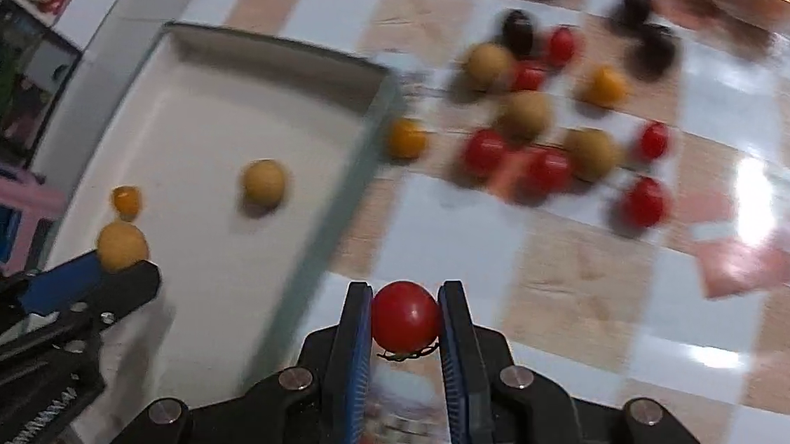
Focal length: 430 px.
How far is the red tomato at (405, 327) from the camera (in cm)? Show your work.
Physical size ≈ 1.9 cm
Endpoints: (405, 281), (405, 354)
Size in the image = 354 - 281 = 73 px
Distance = focal length · physical size / size in the image = 430 · 1.9 / 73 = 11.2 cm
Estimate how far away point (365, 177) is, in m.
0.213
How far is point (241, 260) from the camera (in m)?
0.229
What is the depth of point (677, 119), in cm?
19.4
